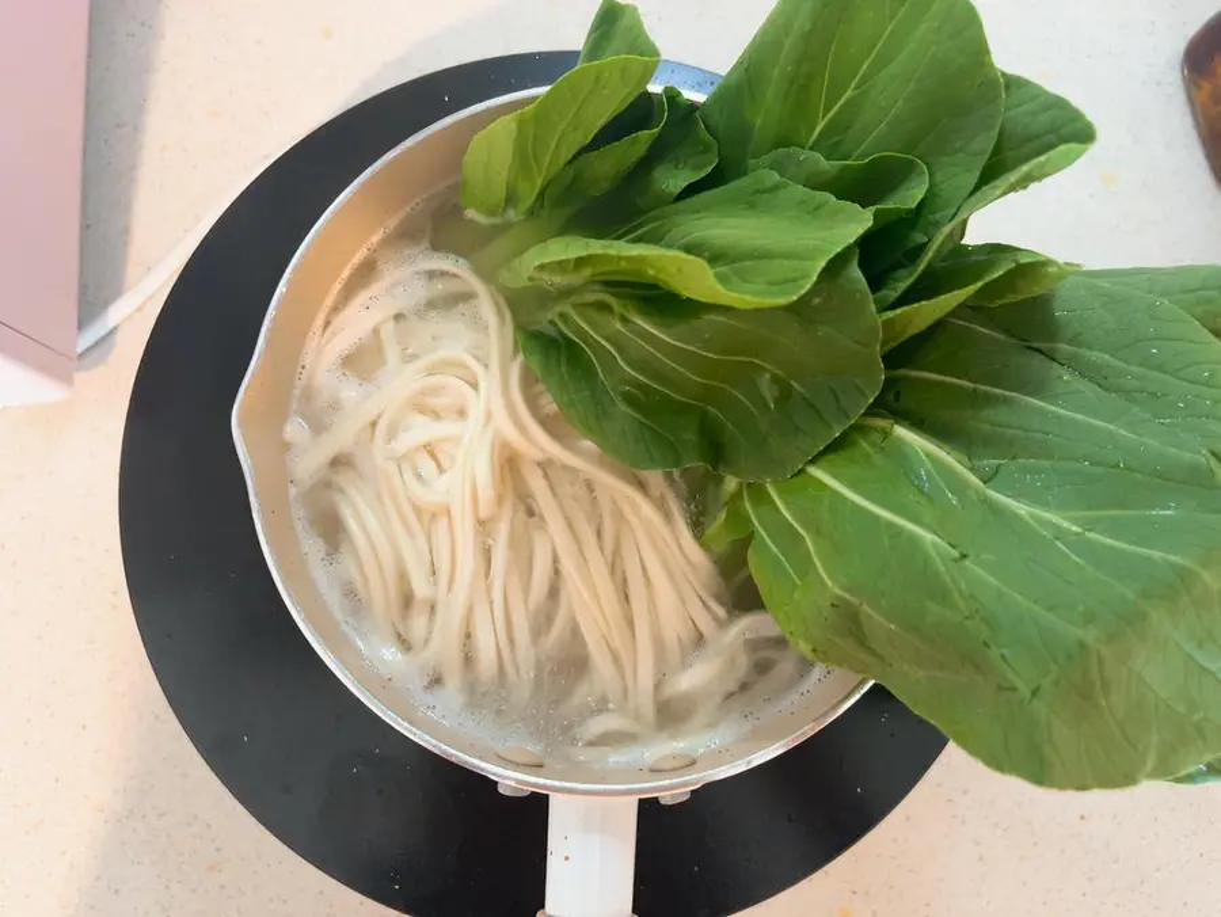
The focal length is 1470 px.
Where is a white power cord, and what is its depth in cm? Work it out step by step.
Position in the image: (163, 267)
Opposite edges: (76, 354), (296, 140)
Size in pixels = sqrt((296 - 76)^2 + (354 - 140)^2) = 307 px
Real size ≈ 9.5 cm
Depth = focal length * real size / size in pixels = 1470 * 9.5 / 307 = 45.5 cm
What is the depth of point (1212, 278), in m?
0.346
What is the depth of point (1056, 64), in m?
0.503
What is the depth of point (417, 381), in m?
0.399
